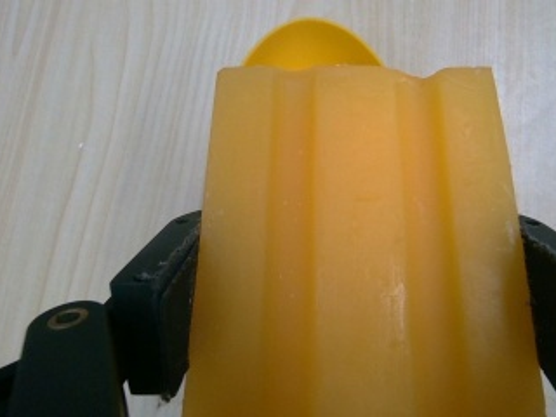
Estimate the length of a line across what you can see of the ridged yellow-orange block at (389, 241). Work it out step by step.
Real size ≈ 6.5 cm
Edge pixels: (202, 241), (520, 241)
Size in pixels = 520 − 202 = 318 px
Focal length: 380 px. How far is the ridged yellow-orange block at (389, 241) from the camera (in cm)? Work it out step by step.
Depth = focal length × real size / size in pixels = 380 × 6.5 / 318 = 7.8 cm
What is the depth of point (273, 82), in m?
0.085
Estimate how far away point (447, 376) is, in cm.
7.1
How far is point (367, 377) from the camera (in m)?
0.070
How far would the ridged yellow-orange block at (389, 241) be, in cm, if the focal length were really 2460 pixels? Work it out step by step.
Depth = focal length × real size / size in pixels = 2460 × 6.5 / 318 = 50.3 cm
